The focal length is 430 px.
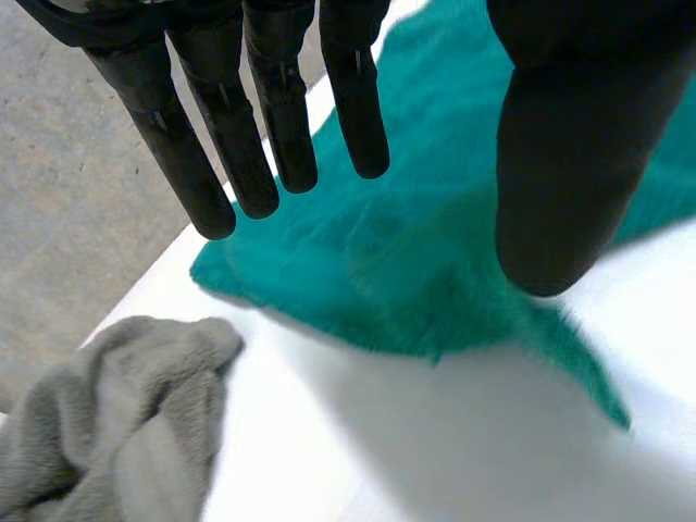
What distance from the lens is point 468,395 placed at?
17.2 cm

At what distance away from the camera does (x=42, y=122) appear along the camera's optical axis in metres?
0.524

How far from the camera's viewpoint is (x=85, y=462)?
261mm

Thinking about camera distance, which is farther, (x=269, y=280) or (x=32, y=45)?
(x=32, y=45)

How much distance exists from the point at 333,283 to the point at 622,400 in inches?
7.07

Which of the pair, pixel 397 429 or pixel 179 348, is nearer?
pixel 397 429

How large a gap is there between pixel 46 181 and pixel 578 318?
61.8 centimetres

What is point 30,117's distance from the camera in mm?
517

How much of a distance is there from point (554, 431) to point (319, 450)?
4.14 inches

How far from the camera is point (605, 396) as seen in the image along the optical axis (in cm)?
14.1

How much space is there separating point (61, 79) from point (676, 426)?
26.16 inches

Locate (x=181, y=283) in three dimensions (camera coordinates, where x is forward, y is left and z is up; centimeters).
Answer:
(48.3, 19.0, -2.1)

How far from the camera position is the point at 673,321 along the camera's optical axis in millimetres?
144

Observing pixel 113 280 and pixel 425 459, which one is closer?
pixel 425 459

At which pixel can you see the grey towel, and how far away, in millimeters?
(121,425), 255 millimeters

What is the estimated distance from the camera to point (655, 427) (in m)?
0.128

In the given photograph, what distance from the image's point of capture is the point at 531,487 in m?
0.137

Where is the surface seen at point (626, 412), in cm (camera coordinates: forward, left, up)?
(13.5, -8.9, -4.7)
